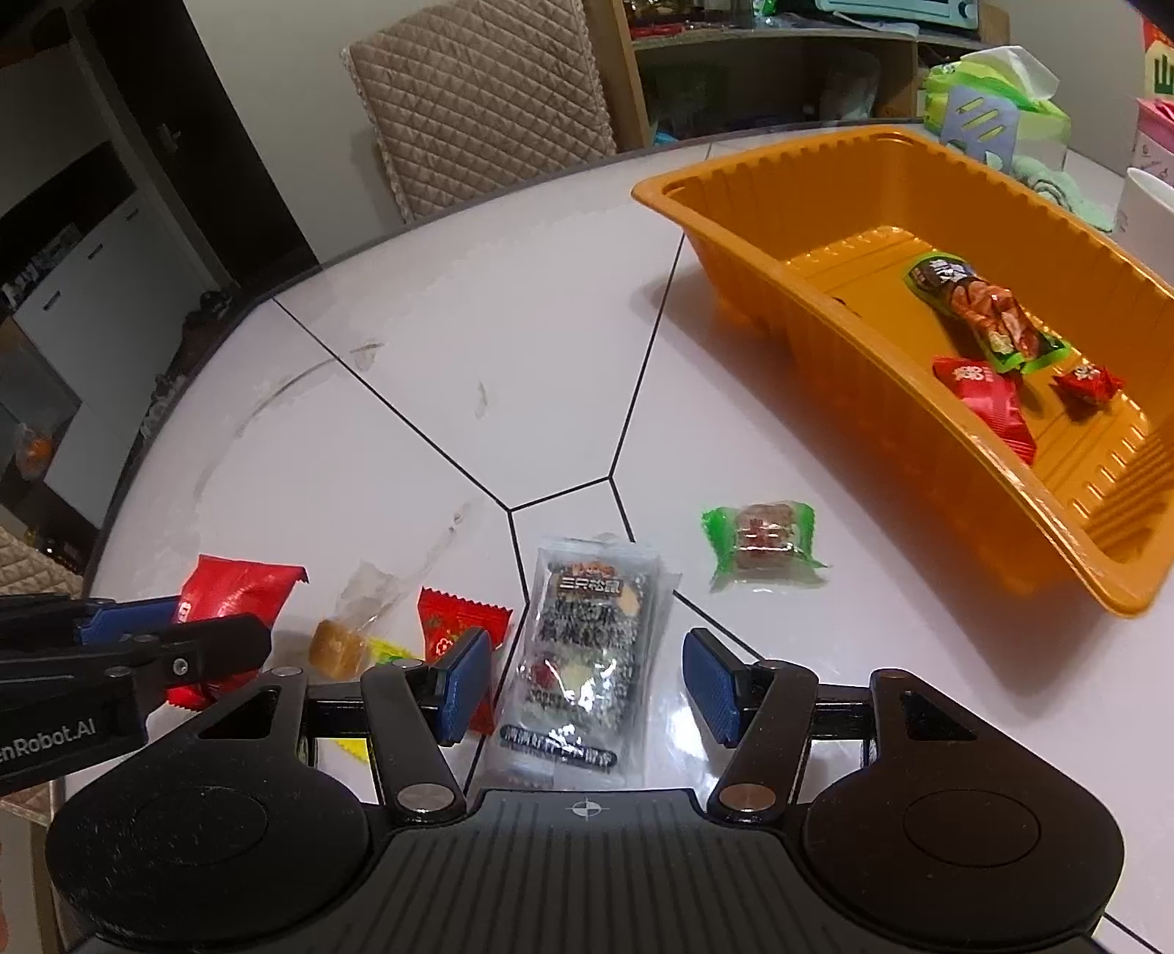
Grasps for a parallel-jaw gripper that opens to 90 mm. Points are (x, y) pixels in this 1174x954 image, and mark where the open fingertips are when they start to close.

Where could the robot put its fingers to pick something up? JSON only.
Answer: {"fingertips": [[759, 495], [768, 600]]}

